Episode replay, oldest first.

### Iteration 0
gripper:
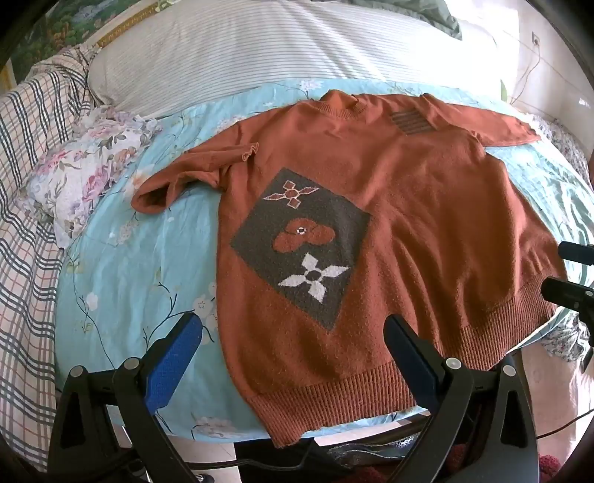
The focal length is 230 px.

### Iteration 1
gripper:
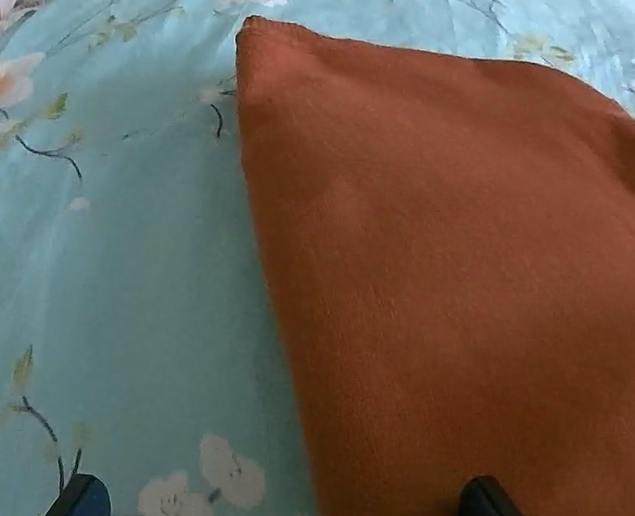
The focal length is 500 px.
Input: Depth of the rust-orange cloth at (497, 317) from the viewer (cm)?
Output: roughly 14.9 cm
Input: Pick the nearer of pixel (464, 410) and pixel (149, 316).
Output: pixel (464, 410)
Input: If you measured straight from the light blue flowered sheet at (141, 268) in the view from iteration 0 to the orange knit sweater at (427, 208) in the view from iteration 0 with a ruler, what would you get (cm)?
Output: roughly 39.7 cm
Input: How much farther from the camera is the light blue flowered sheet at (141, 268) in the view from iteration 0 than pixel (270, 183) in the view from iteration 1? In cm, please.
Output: 8.0 cm
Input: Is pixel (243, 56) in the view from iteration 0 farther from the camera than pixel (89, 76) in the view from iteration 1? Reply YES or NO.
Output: YES
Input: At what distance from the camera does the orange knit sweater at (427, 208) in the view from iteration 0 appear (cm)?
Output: roughly 25.9 cm
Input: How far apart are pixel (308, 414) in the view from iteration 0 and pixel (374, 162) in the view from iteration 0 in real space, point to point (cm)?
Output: roughly 34.3 cm
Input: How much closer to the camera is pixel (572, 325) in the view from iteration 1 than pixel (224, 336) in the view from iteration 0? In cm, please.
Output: 5.3 cm
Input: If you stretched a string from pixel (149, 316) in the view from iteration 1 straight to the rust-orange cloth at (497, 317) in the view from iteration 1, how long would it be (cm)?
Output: roughly 13.1 cm
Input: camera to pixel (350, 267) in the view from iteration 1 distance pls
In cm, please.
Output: roughly 15.9 cm
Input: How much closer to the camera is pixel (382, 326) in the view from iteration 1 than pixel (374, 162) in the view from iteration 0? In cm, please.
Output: 18.1 cm
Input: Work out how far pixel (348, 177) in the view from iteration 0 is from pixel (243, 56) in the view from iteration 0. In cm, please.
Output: roughly 46.8 cm
